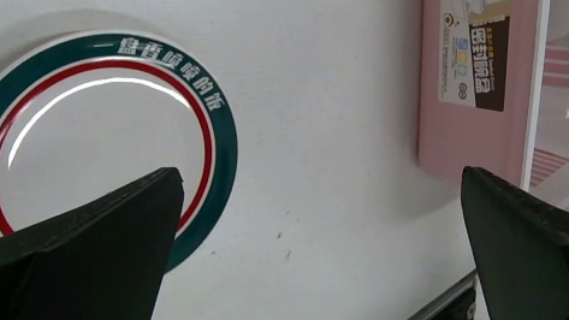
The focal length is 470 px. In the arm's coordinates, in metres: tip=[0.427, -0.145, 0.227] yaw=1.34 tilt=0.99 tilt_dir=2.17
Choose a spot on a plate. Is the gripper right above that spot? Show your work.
Plate: at (96, 110)
Going straight down, the gripper lands at: (88, 103)
Error right in the picture: about 0.004 m
Error up in the picture: about -0.005 m
Picture right, in the arm's axes = (cos(yaw), sin(yaw)) = (cos(1.34), sin(1.34)) = (0.229, 0.973)
Picture up, in the arm's axes = (-sin(yaw), cos(yaw)) = (-0.973, 0.229)
Move = error right * picture right + error up * picture up = 0.004 * (0.229, 0.973) + (-0.005) * (-0.973, 0.229) = (0.006, 0.003) m
Target = tip + move = (0.427, -0.145) + (0.006, 0.003) = (0.433, -0.142) m
Distance to move = sqrt(0.006^2 + 0.003^2) = 0.007 m
Lined up (within 0.02 m)? 0.007 < 0.02, so yes
